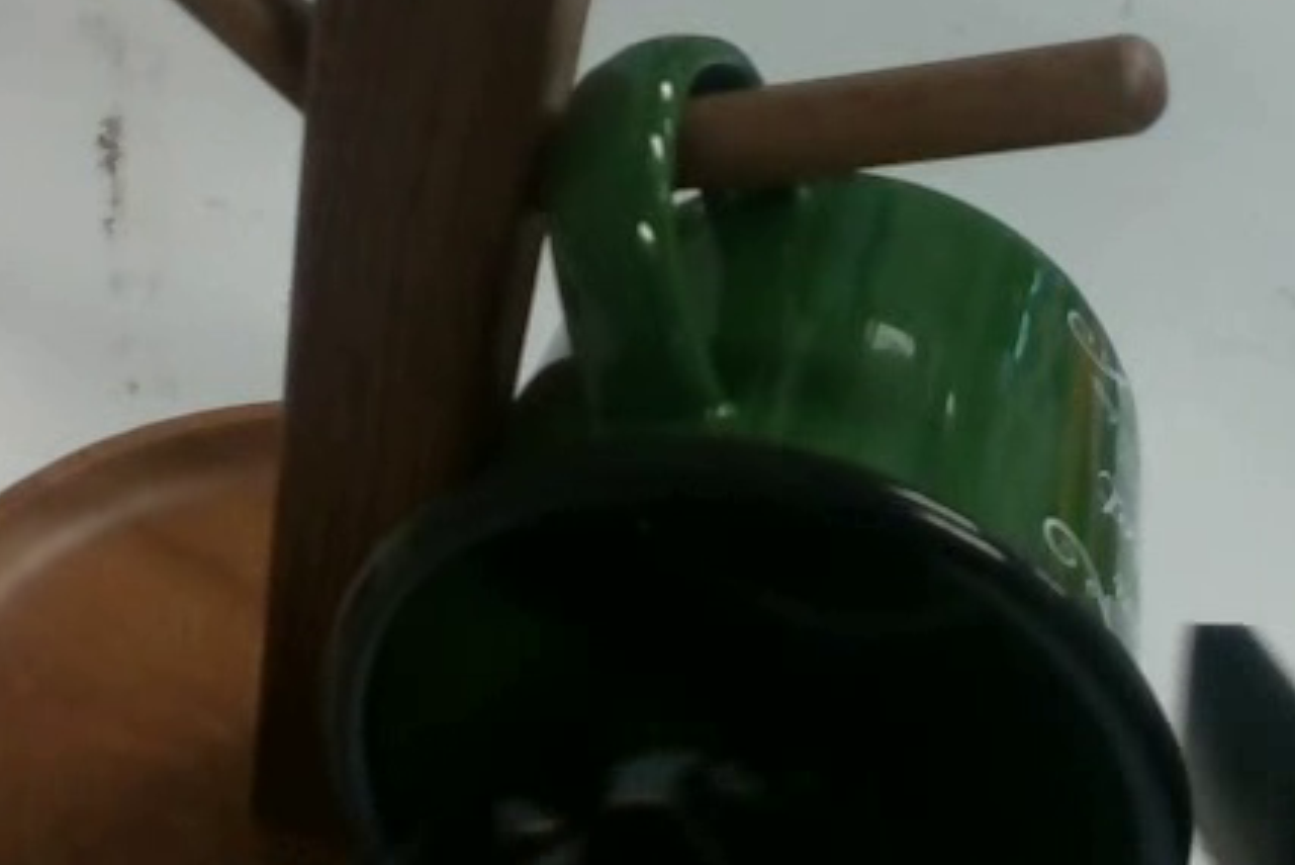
Which half of the photo could you skip when looking for the green mug, right or left?
Answer: Left
Would shifting the wooden mug tree a little to the left in the picture bring it closer to the low peg there?
Answer: No
If a robot misplaced the wooden mug tree onto the green mug's location, which direction in the image fixes it, left or right?
Answer: Left
I want a half-size crop that excludes the low peg. Which half do I discard, right or left?
Answer: Right
